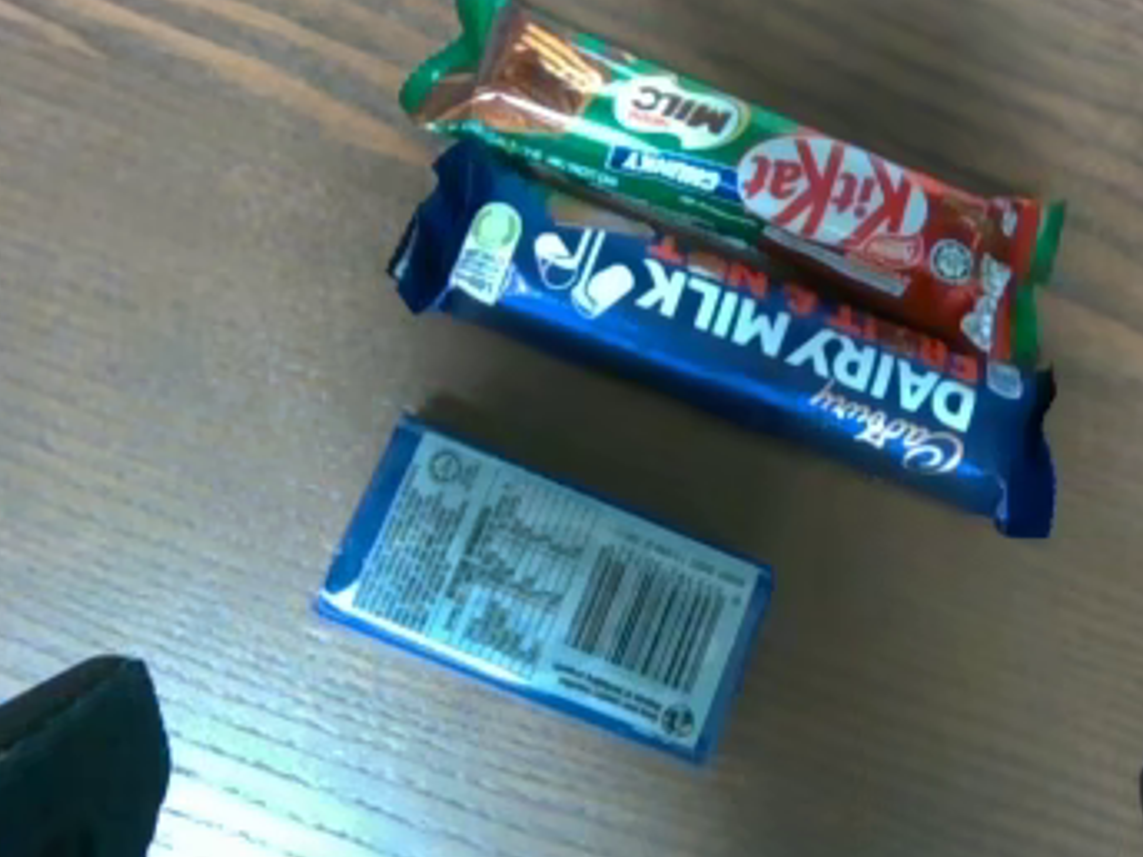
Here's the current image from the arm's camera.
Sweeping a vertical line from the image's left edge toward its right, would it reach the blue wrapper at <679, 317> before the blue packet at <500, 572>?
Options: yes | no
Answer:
no
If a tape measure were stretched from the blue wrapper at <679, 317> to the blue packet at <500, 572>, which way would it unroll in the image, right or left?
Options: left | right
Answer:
left
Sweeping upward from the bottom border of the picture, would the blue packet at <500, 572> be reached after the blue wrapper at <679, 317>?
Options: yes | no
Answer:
no
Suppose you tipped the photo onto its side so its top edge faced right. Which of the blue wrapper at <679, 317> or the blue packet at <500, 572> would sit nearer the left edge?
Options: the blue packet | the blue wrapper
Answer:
the blue packet
